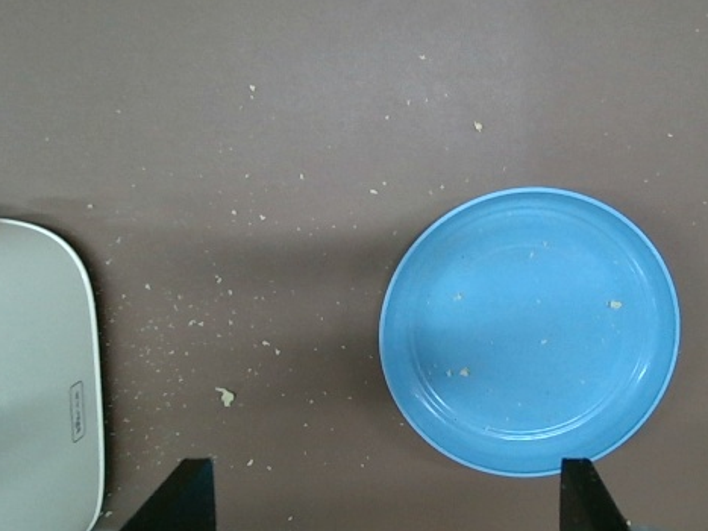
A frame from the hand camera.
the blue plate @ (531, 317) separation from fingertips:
254 mm.
